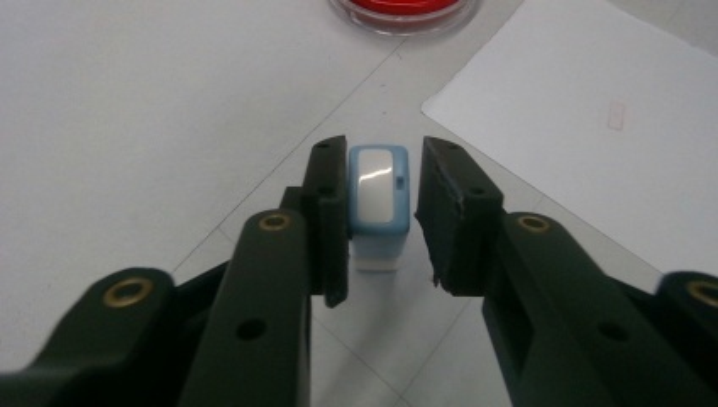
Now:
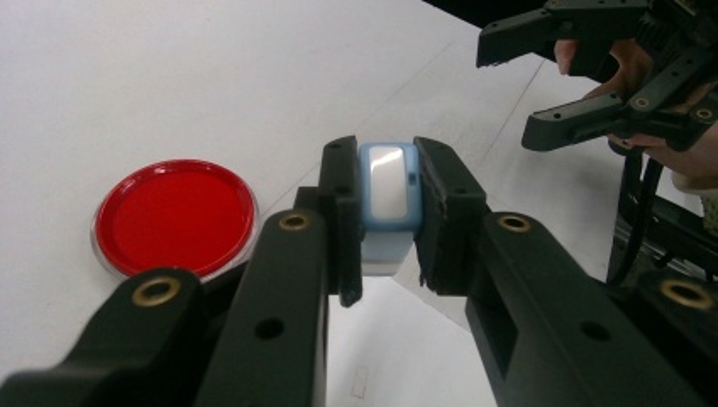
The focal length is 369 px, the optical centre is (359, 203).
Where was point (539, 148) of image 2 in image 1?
moved
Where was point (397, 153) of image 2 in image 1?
moved
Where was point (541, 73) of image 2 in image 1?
out of view
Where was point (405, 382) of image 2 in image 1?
[670, 120]
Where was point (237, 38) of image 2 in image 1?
out of view
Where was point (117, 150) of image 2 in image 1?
out of view
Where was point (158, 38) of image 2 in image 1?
out of view
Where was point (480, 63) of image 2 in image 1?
out of view
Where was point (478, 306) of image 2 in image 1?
on the gripper
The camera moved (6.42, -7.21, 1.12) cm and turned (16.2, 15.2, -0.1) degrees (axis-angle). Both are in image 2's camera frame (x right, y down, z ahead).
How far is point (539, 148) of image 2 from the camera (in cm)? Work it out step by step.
Match in image 1: it moved, so can't triangulate
Estimated depth ≈ 18.0 cm
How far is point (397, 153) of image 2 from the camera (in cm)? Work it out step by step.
Match in image 1: it moved, so can't triangulate
Estimated depth ≈ 10.4 cm
